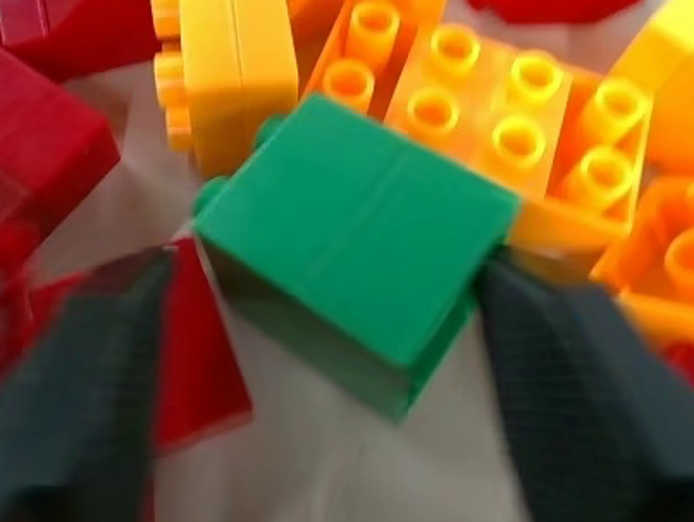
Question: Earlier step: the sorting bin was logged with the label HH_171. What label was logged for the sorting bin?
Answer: HH_171

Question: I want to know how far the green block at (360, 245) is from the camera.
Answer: The green block at (360, 245) sits about 9.2 centimeters away.

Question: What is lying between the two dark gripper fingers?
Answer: A green toy block is between the gripper fingers.

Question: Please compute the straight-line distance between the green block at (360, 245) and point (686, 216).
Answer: I'd say 6.1 centimeters.

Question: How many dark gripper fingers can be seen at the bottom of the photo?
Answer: Two dark gripper fingers can be seen.

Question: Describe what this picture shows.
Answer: A close-up from a gripper camera shows colourful plastic toy bricks in red, orange, yellow and green scattered on a pale surface.

